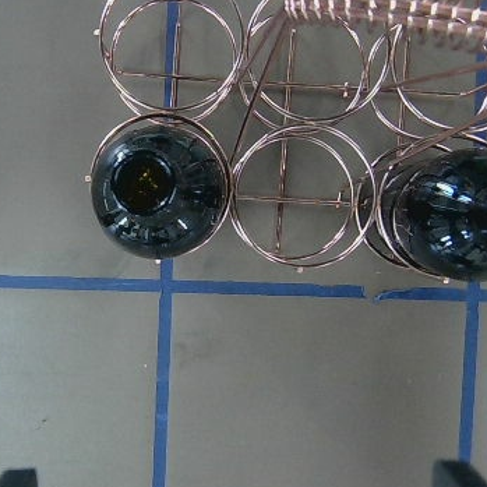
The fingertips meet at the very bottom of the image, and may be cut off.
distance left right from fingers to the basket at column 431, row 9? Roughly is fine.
The left/right gap between the gripper fingers and the basket at column 431, row 9 measures 5 centimeters right.
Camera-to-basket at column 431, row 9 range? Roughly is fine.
From where the picture was taken, the basket at column 431, row 9 is about 17 centimeters away.
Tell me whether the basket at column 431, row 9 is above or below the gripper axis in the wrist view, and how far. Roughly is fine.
On the wrist cam picture, the basket at column 431, row 9 is away from where the fingers aim, vertically, by 12 centimeters up.
